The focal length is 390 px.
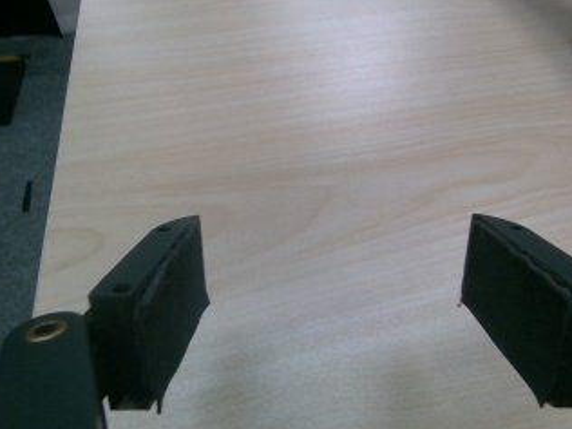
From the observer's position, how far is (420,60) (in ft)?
0.70

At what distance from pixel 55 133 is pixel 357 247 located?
3.884ft

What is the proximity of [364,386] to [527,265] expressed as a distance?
6.9 cm

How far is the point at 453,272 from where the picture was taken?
5.61 inches

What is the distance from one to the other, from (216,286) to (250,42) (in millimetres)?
149

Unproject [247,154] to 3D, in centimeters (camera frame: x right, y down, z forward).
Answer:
(-1.7, -2.7, 17.6)

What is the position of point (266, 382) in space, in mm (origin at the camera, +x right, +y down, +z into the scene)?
(-6, 53, 123)

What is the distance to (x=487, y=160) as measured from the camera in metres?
0.17

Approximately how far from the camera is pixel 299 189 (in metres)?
0.17

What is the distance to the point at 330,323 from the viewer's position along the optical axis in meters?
0.13

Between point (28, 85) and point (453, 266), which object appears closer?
point (453, 266)

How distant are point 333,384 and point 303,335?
0.059ft

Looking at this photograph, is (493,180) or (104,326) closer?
(104,326)

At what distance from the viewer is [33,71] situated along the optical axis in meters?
1.25

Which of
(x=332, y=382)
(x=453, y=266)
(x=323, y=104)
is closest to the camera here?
(x=332, y=382)

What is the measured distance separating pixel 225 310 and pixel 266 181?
0.06 meters

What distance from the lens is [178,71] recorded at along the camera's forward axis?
0.688 ft

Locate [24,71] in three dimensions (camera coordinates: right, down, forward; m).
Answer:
(-0.820, -0.449, 1.248)

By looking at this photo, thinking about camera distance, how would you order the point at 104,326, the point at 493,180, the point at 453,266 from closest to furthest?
1. the point at 104,326
2. the point at 453,266
3. the point at 493,180

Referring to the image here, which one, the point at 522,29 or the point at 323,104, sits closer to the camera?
the point at 323,104

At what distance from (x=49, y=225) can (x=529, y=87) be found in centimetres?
23.5

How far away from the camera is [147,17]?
9.41 inches

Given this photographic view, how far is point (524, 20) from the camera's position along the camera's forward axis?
0.773 ft
